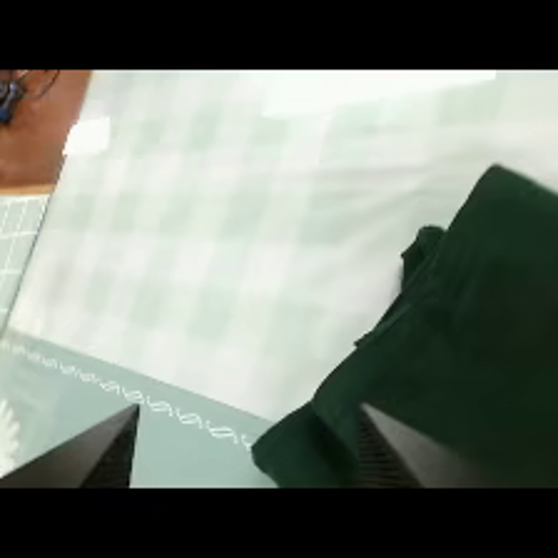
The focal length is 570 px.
What's the depth of the spot at pixel (459, 113) in this frame?
=> 322 millimetres
I'm trying to figure out if the spot at pixel (230, 302) or the spot at pixel (354, 282) is closer to the camera. Which?
=> the spot at pixel (354, 282)
What's the depth of the spot at pixel (150, 379) in this frame?
=> 446 millimetres
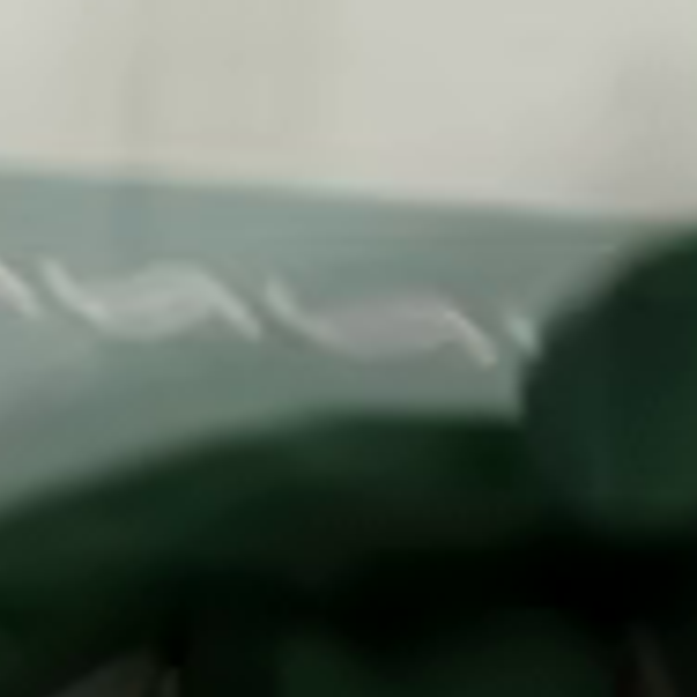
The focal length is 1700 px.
What's the depth of the spot at pixel (359, 530) in this frame?
=> 246 millimetres
What's the depth of the spot at pixel (25, 448) in this frame?
=> 267 millimetres
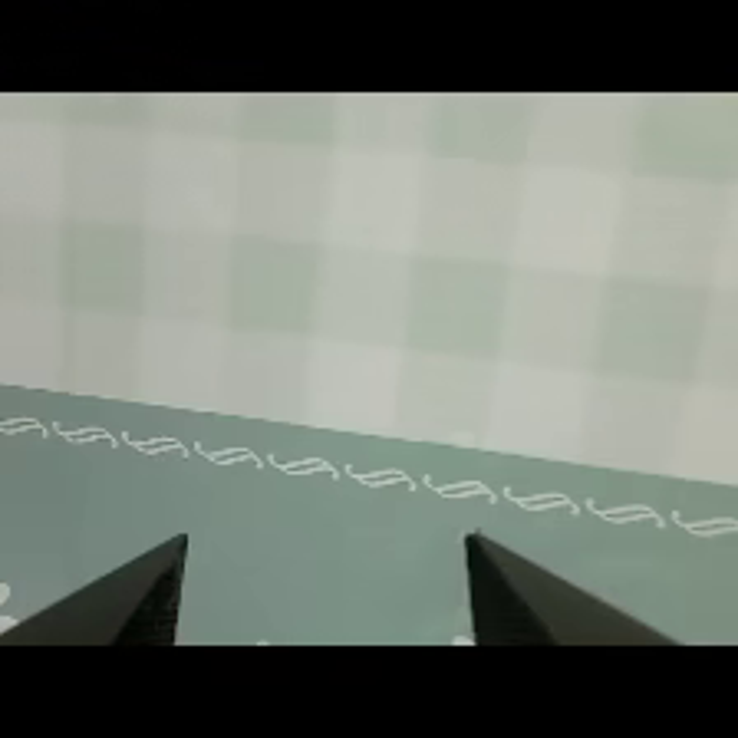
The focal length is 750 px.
What's the depth of the spot at pixel (222, 571) in this frame?
=> 370 millimetres
What's the depth of the spot at pixel (565, 456) in this frame?
=> 337 millimetres
